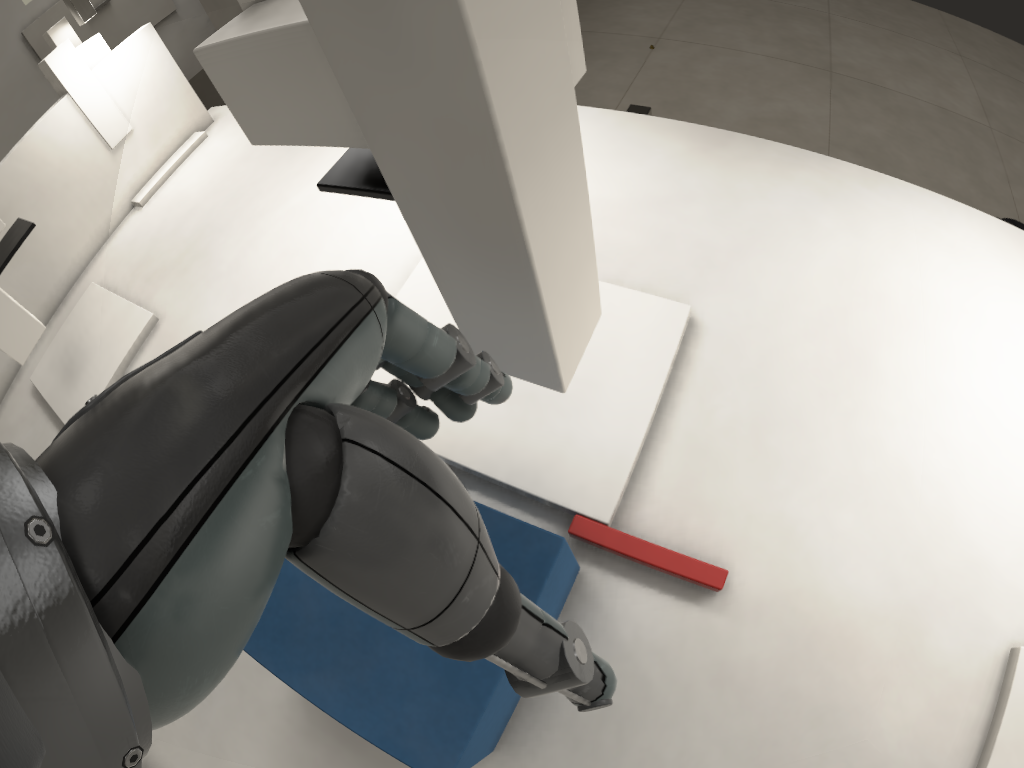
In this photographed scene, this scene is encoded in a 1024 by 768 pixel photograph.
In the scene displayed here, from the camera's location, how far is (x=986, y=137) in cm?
174.9

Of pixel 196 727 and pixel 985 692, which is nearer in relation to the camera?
pixel 985 692

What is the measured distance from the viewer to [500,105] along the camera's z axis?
0.167m

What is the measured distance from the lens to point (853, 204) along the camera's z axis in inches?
21.93

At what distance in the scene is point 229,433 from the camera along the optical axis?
69 mm

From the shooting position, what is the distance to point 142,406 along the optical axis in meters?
0.063

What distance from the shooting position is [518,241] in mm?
226

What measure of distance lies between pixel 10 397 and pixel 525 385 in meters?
1.110

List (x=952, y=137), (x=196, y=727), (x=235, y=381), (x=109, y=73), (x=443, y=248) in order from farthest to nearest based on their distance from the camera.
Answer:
(x=952, y=137) → (x=109, y=73) → (x=196, y=727) → (x=443, y=248) → (x=235, y=381)

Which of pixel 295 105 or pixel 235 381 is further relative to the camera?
pixel 295 105

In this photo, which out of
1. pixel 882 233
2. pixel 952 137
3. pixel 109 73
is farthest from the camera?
pixel 952 137

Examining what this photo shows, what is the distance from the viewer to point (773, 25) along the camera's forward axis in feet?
8.075

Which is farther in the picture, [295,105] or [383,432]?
[295,105]

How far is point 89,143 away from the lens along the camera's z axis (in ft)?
2.600

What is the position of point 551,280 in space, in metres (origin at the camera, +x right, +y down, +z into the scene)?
(0.020, -0.052, 0.263)

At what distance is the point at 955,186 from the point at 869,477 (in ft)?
7.453

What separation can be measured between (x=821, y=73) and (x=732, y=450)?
9.288 ft

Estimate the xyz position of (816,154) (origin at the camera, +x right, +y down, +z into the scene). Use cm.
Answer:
(43.2, -32.5, 61.0)

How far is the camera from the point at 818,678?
0.338 metres

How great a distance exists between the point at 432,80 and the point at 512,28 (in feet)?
0.112

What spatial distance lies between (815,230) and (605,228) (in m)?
0.264

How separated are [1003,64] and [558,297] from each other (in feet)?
14.806

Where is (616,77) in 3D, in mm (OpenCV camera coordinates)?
(536, -1571, 2347)
